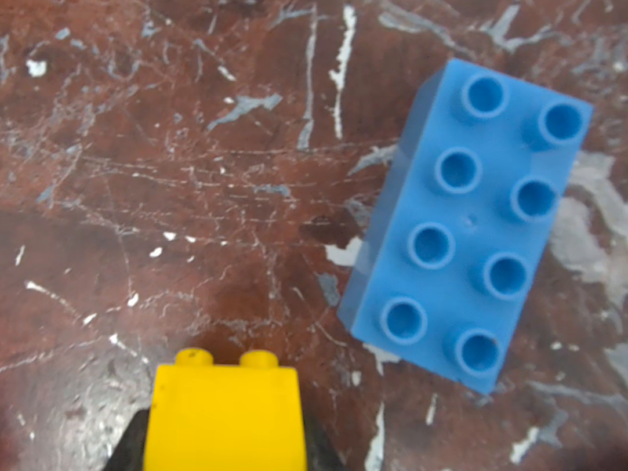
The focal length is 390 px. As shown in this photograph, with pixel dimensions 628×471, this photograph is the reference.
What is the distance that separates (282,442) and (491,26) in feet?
0.368

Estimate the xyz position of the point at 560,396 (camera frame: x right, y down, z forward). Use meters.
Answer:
(0.060, 0.038, 0.122)

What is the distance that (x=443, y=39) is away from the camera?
11.6 centimetres

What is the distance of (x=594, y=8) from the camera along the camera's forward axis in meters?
0.121

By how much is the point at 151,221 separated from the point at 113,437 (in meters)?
0.060

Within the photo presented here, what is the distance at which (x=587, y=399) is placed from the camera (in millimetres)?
123

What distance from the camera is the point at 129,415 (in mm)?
108

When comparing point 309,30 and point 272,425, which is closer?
point 272,425

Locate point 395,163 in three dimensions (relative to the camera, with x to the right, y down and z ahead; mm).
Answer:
(20, -18, 112)

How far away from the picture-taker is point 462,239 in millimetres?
98

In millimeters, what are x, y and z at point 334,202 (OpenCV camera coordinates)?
(4, -9, 114)

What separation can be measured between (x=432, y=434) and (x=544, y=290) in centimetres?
4.6

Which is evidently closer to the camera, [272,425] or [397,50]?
[272,425]

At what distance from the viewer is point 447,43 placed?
0.116 m

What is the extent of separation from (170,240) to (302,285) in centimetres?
3.9

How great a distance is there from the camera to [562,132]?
100mm

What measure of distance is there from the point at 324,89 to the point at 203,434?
8.7 cm

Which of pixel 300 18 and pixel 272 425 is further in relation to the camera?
pixel 300 18

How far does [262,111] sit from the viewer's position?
0.362 ft

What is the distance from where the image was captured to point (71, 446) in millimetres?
106

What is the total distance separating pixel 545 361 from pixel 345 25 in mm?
99
